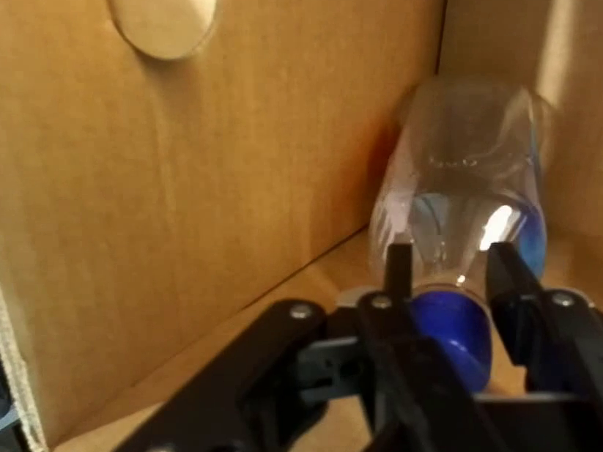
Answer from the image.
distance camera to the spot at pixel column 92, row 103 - 0.133 m
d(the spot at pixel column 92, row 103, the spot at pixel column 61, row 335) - 0.058 m
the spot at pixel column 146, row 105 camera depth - 0.146 m
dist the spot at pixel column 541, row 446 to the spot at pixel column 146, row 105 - 0.121 m
